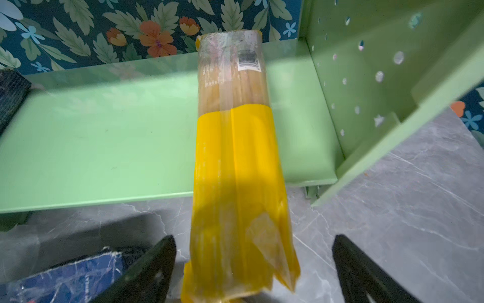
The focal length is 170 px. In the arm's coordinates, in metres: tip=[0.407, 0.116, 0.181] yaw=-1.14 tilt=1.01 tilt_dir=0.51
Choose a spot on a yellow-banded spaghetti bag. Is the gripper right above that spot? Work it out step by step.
Yellow-banded spaghetti bag: pixel (236, 157)
Where the gripper would land: (250, 243)
Error right in the image ≈ -0.012 m
Error up in the image ≈ 0.052 m
Image right, in the arm's axes = (cos(yaw), sin(yaw)) = (cos(-1.14), sin(-1.14)) = (0.418, -0.909)
Image up, in the arm's axes = (-sin(yaw), cos(yaw)) = (0.909, 0.418)
Move = error right × image right + error up × image up = -0.012 × (0.418, -0.909) + 0.052 × (0.909, 0.418) = (0.042, 0.033) m
New position = tip + move = (0.407, 0.116) + (0.042, 0.033) = (0.449, 0.149) m
Distance to move = √(0.042² + 0.033²) = 0.053 m
Lined up (within 0.02 m)? 0.053 ≥ 0.02, so no
